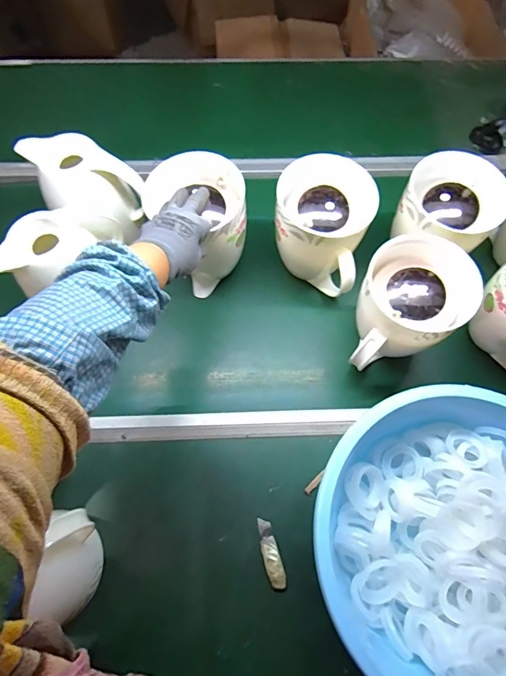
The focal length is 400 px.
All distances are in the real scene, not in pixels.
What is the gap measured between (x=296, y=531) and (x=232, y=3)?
243.7 centimetres

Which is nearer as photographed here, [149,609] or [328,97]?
[149,609]

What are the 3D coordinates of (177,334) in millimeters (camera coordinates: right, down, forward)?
(-142, -6, 763)

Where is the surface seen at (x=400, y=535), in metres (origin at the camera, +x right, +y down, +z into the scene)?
(0.209, 0.281, 0.573)

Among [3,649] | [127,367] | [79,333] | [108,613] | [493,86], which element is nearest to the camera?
[3,649]

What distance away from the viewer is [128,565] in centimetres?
56.6

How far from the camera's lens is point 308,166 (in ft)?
2.02

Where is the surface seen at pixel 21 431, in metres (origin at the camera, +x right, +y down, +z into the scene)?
(-0.152, 0.061, 0.267)

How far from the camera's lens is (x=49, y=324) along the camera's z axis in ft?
1.07

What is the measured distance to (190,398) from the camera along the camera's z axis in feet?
2.49

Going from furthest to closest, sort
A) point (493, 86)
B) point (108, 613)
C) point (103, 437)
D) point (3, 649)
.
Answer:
point (493, 86), point (103, 437), point (108, 613), point (3, 649)

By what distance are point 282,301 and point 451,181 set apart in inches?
13.56

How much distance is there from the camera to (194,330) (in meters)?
0.77

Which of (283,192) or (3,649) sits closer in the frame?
(3,649)

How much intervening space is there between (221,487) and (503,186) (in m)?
0.63

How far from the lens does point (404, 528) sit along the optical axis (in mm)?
565

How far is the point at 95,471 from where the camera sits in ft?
2.02

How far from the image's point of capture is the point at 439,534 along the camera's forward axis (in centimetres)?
52.9

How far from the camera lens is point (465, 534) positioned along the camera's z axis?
20.00 inches

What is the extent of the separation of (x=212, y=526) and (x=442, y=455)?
0.35m

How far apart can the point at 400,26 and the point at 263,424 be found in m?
1.71

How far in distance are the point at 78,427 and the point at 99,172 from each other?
18.42 inches

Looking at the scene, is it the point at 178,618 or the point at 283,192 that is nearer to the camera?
the point at 178,618
